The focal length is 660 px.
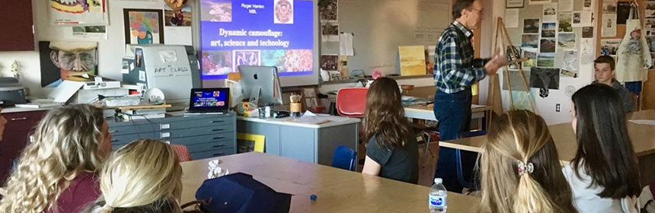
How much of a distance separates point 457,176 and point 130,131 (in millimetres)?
2464

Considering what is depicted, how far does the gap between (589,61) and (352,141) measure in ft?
13.7

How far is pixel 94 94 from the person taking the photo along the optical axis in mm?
5152

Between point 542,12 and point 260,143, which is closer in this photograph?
point 260,143

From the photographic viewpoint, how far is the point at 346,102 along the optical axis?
6647 millimetres

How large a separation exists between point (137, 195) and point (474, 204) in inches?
57.5

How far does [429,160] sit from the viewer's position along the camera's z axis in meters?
7.16

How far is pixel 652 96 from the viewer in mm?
8194

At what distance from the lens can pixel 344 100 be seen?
21.8ft

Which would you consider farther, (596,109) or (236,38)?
(236,38)

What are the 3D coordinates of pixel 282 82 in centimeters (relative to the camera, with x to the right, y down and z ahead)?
(-45, -24, 670)

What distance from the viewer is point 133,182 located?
5.28 feet

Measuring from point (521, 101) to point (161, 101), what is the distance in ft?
17.5

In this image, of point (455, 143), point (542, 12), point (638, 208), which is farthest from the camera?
point (542, 12)

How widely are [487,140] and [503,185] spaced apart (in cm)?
15

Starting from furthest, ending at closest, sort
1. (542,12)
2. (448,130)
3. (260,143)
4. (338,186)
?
(542,12)
(260,143)
(448,130)
(338,186)

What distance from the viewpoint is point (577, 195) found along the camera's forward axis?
2437 mm

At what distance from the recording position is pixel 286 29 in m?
6.71

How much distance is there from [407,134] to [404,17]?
4604 millimetres

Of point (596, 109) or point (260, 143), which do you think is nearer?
point (596, 109)

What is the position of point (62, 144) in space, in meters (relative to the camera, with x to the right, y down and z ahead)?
(-0.86, 0.12, 2.14)

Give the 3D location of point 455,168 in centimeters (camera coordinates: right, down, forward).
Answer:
(84, 41, 434)

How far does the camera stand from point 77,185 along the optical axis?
6.86 ft
